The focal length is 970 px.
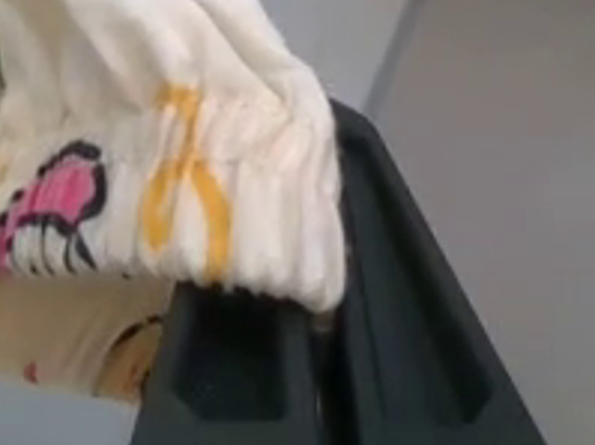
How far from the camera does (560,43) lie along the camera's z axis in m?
1.279

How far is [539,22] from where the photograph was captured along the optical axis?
4.294ft

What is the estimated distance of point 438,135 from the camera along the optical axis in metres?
1.315

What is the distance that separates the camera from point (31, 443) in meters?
1.064

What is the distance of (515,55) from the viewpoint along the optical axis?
130.6 centimetres

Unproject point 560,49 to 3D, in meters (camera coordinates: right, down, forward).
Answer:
(0.341, -0.228, 1.274)

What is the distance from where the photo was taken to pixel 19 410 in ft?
3.424

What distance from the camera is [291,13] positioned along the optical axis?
1.258 metres

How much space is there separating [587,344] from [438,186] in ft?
0.963

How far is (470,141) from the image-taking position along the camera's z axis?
1283 millimetres

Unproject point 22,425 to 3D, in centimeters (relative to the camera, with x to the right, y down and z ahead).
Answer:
(-30.2, 22.2, 105.5)

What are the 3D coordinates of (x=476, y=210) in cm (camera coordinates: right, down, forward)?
(22.3, -1.8, 123.7)

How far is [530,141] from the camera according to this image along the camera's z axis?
4.067 ft
